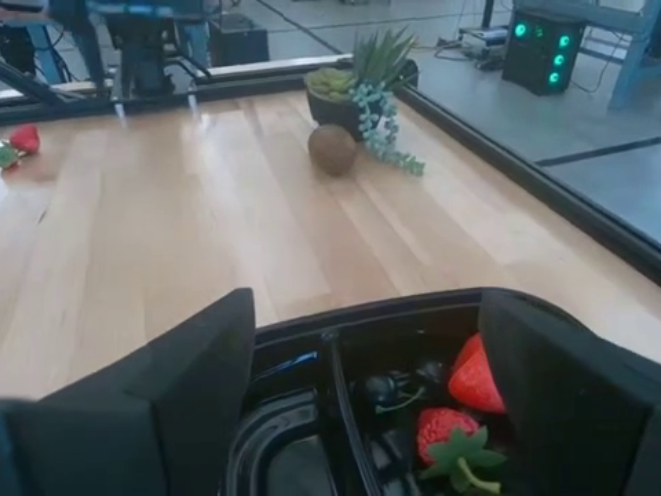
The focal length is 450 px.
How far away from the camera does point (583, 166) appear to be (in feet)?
7.604

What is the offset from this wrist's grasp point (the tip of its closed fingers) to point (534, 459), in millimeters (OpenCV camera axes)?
(29, 22, -26)

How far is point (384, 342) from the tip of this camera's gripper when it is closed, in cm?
16.1

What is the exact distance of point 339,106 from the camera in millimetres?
525

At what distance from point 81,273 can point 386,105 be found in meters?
0.372

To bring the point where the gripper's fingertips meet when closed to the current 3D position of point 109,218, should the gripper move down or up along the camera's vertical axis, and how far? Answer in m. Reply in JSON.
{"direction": "up", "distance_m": 0.047}

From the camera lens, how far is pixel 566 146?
8.157ft

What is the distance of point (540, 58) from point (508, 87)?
335 mm

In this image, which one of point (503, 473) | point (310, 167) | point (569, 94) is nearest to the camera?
point (503, 473)

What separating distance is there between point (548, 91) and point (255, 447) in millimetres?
3409

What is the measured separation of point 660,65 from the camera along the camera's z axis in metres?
2.913

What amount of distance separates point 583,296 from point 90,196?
47.1cm

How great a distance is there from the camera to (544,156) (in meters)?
2.382

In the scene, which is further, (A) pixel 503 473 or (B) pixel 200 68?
(B) pixel 200 68

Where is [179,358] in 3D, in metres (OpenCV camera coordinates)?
(-0.024, 0.018, 0.070)

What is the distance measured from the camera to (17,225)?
422mm

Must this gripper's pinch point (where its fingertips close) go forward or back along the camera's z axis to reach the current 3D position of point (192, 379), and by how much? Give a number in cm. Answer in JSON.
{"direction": "back", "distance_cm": 3.9}

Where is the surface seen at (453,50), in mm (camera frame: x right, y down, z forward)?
(1027, -1651, 3708)

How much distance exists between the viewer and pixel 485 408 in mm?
243

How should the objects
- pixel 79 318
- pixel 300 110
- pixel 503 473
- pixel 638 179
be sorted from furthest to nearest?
pixel 638 179 > pixel 300 110 > pixel 79 318 > pixel 503 473

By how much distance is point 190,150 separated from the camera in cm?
55.8

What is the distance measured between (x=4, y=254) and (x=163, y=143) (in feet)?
0.805

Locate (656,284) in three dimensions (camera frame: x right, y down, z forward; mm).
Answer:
(249, 28, 341)

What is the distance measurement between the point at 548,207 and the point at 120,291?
39.7cm

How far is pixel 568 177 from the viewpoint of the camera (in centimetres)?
222.7

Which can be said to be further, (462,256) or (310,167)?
(310,167)

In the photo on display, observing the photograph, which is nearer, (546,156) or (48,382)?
(48,382)
